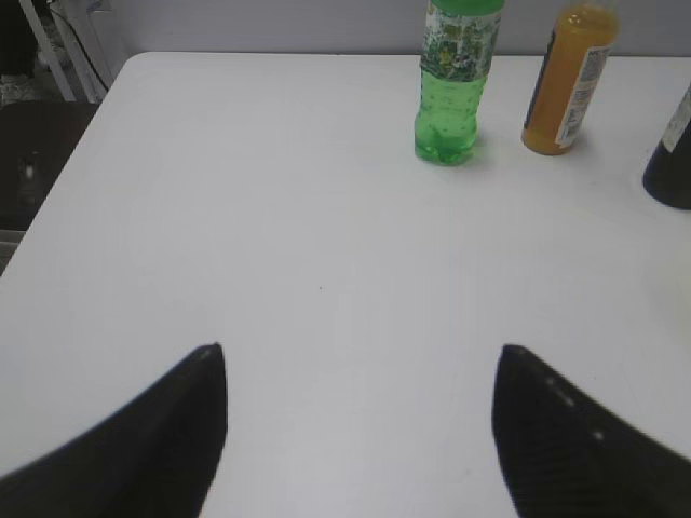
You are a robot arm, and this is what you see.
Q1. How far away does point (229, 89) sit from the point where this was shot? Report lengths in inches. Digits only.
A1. 22.4

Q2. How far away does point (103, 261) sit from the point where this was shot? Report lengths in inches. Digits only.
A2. 15.8

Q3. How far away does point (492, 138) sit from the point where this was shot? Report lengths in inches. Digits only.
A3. 20.5

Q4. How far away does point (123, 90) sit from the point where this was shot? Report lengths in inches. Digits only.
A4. 22.2

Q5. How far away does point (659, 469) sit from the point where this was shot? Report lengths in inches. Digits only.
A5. 2.8

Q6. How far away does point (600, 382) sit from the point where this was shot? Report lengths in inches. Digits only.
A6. 13.6

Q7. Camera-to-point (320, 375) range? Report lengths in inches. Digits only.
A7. 13.5

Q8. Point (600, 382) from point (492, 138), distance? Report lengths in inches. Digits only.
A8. 10.3

